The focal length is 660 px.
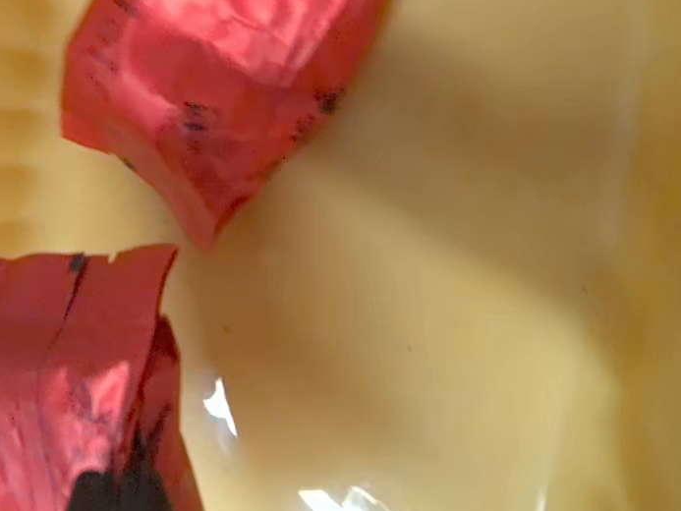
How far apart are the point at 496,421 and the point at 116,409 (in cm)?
9.6

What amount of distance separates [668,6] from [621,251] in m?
0.044

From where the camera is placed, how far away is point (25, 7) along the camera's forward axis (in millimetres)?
156

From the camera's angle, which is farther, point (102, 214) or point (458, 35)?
point (102, 214)

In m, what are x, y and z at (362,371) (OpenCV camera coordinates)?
(0.003, 0.024, 0.172)

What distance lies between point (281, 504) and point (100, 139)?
0.317 feet

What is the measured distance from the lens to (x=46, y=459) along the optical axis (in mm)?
100

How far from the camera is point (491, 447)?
0.170 metres

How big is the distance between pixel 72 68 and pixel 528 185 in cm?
10.3

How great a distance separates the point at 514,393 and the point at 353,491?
43mm

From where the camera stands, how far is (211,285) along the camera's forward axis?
0.176 m

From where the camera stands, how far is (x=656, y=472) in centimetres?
15.6

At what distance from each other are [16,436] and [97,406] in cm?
1.9

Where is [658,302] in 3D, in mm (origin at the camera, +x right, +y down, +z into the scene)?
(55, 6, 154)

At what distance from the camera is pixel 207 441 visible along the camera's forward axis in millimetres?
184

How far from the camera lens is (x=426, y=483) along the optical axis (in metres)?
0.174

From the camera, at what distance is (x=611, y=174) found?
0.154 metres

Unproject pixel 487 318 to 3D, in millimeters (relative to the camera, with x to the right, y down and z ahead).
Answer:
(28, 11, 164)

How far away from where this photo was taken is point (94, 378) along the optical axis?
96mm
